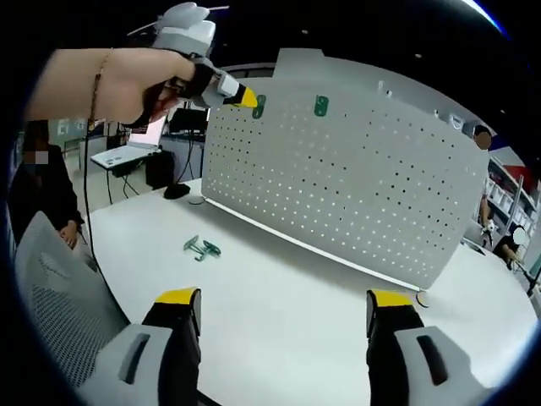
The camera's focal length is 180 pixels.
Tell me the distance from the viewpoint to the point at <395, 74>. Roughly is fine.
177 cm

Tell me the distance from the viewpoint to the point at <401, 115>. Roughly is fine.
25 cm

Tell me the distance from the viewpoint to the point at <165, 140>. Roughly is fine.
222 cm

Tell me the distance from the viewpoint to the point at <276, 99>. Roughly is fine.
34 cm

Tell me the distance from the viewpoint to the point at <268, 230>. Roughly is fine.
46 cm

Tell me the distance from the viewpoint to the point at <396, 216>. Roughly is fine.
31 cm

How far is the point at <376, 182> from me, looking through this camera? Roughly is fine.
31 cm

